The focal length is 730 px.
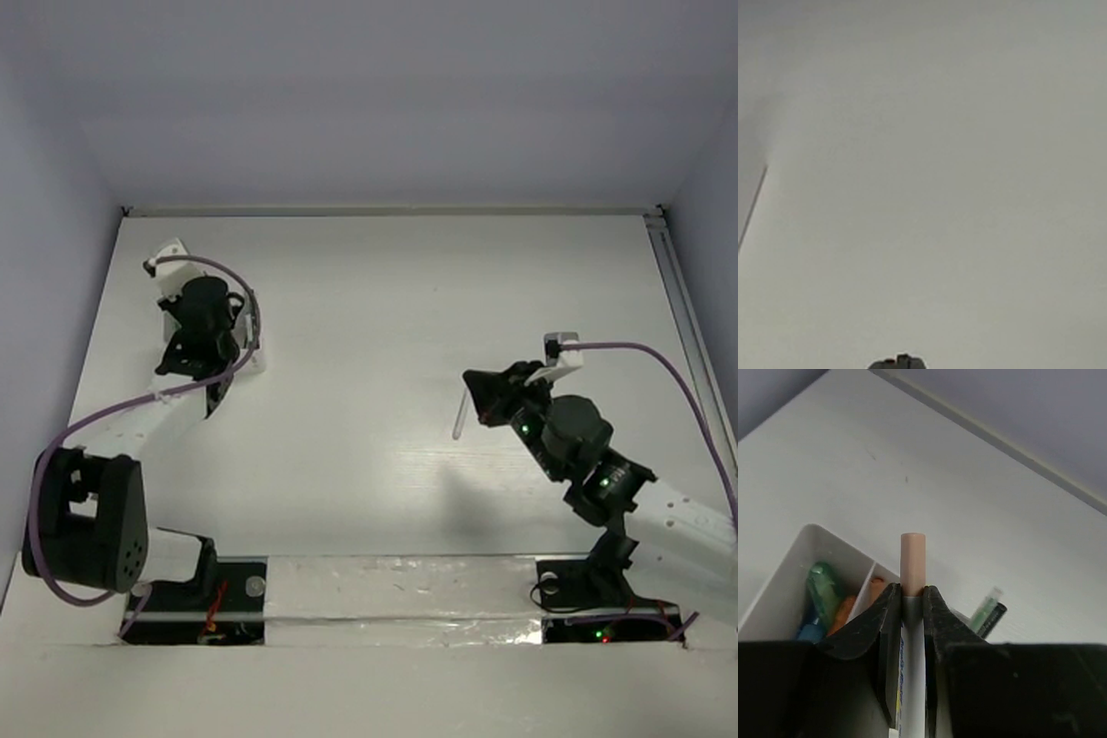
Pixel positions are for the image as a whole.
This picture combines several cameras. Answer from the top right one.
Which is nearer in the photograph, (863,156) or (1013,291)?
(1013,291)

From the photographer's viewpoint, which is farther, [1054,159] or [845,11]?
[845,11]

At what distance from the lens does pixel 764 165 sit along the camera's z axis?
0.551 meters

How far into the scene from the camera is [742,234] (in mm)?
520

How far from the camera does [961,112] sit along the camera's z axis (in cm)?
47.3

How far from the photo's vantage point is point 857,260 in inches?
17.43

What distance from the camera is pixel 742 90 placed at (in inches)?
25.22

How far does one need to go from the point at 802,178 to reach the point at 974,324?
0.205 m

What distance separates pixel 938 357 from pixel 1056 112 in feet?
0.524

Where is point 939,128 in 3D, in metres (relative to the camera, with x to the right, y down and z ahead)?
(0.011, -0.035, 0.474)

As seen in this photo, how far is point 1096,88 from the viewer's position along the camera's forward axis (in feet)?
1.386

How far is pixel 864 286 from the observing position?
1.398 feet

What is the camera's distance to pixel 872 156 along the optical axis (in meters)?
0.494

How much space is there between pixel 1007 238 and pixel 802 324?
0.455 feet

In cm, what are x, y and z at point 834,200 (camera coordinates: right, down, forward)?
(-5.9, 1.1, 48.8)

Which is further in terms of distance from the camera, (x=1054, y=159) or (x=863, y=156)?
(x=863, y=156)
